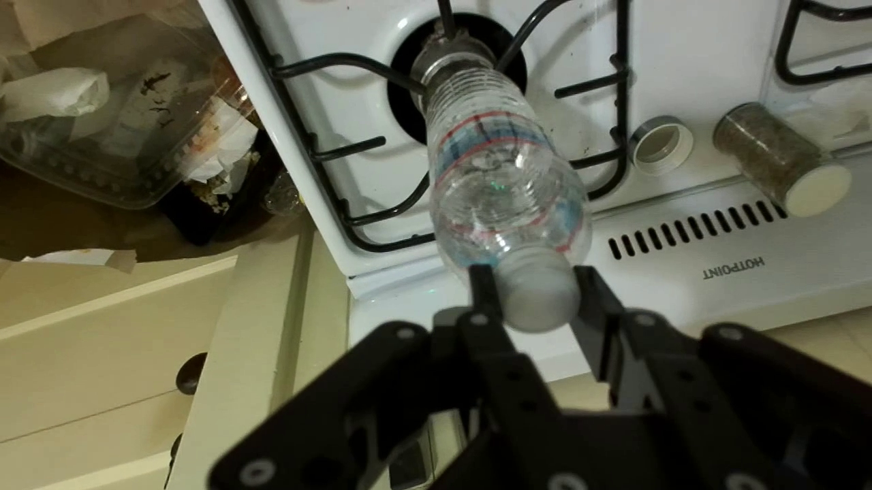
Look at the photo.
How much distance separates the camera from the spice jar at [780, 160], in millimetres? 328 mm
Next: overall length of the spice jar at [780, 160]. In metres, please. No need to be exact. 0.10 m
